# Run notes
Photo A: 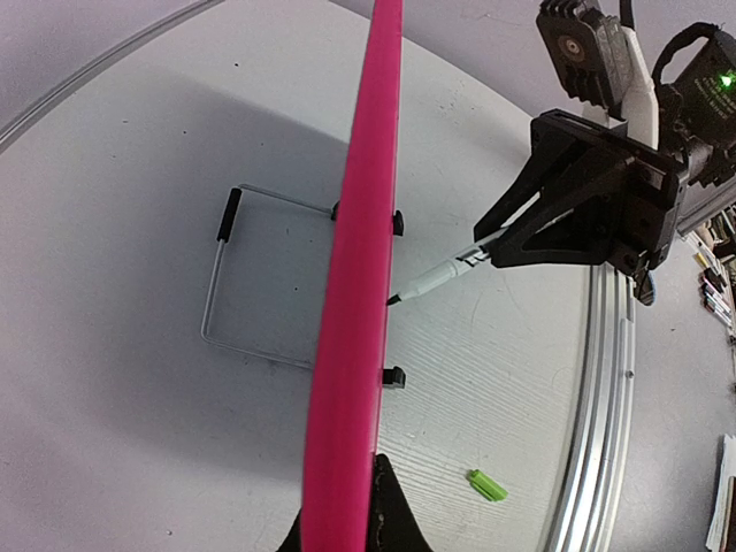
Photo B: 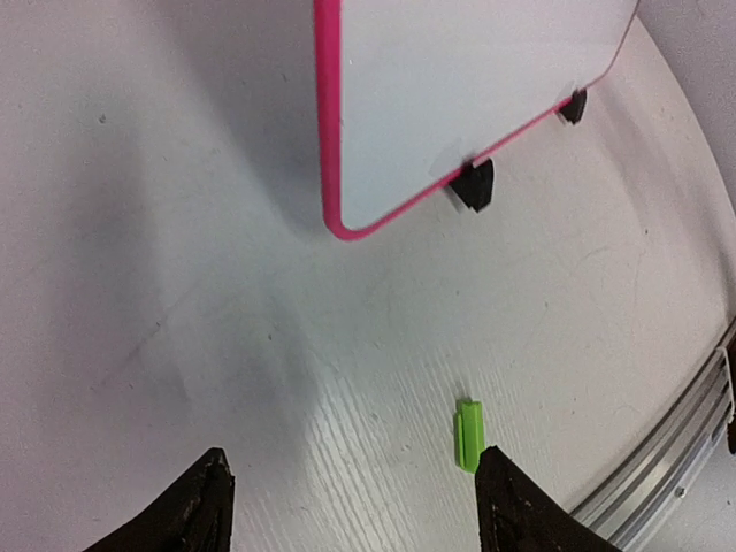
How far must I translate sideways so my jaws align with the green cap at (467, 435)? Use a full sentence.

In the left-right direction, the green cap at (467, 435) is displaced from the claw by 59 mm right.

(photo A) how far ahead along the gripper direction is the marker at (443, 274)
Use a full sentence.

The along-axis distance from the fingertips to the marker at (443, 274) works out to 98 mm.

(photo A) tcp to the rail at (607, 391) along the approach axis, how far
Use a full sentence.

The along-axis distance from the fingertips to the rail at (607, 391) works out to 231 mm.

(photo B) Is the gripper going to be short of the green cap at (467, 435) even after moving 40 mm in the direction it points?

yes

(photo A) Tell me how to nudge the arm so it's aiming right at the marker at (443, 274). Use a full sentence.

The horizontal and vertical correction to target the marker at (443, 274) is 39 mm right and 8 mm up.

